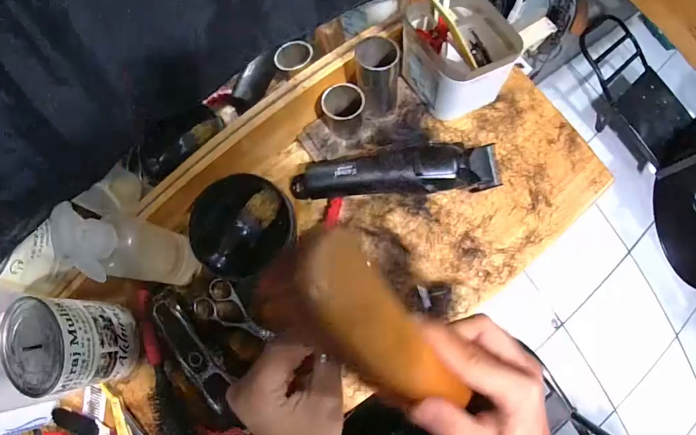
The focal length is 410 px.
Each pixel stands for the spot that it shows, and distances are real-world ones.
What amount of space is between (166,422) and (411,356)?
29.5 centimetres

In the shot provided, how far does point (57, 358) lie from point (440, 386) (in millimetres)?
283

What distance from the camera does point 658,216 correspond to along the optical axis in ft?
3.982

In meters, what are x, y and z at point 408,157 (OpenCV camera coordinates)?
(0.056, -0.056, 0.373)

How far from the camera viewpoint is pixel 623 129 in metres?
1.250

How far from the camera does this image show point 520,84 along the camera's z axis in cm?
42.5

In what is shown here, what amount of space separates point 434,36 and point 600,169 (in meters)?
0.238

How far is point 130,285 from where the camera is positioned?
15.69 inches

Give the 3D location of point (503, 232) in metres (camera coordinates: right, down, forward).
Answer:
(0.155, 0.011, 0.388)

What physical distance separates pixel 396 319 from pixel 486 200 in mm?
239

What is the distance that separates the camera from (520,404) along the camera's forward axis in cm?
20.1

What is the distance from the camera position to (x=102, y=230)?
0.257m

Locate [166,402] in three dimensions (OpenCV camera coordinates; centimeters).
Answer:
(-18.2, 18.2, 35.2)

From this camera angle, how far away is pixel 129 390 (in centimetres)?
36.7

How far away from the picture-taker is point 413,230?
0.394 meters

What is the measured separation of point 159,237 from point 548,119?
0.423 m

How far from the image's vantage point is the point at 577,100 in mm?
1353
